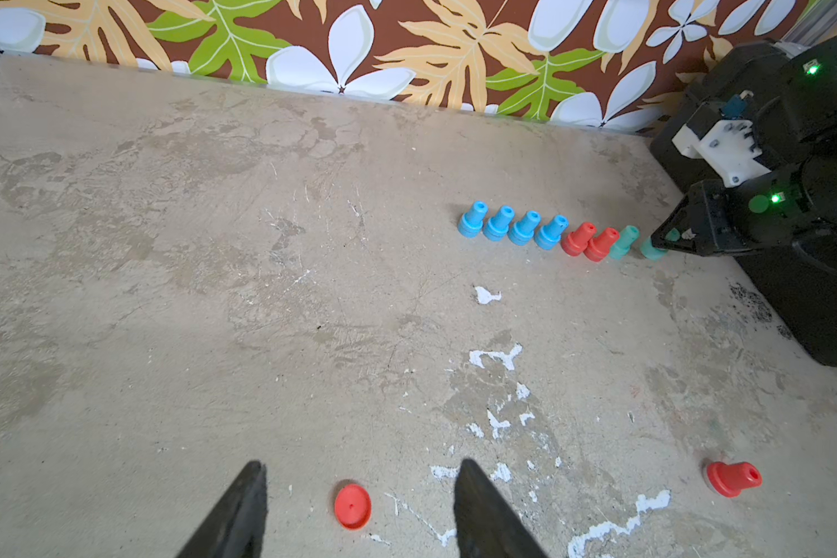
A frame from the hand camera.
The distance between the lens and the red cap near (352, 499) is 27.3 centimetres.
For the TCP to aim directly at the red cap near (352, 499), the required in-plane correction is 0.9 centimetres left and 17.5 centimetres down.
